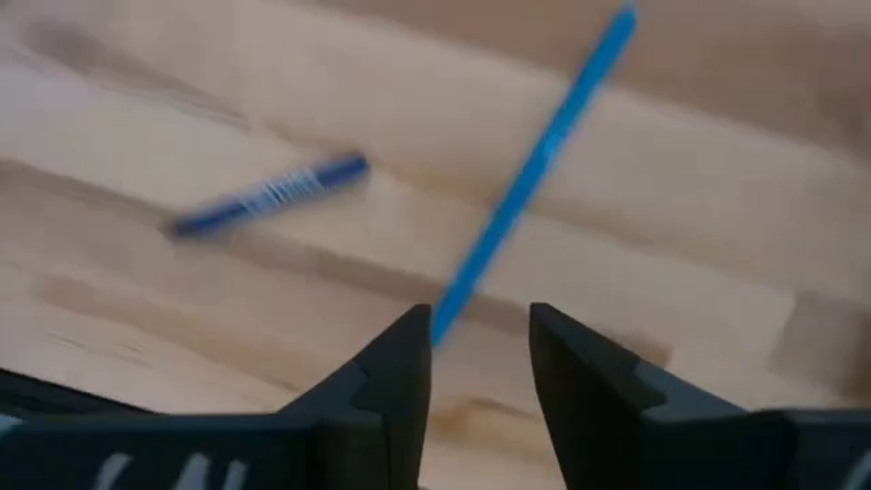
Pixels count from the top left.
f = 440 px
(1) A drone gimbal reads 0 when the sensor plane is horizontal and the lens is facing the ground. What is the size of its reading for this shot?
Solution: 12°
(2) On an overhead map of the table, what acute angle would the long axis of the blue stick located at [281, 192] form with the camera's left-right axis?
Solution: 21°
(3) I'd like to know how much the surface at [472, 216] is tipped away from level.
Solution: 0°
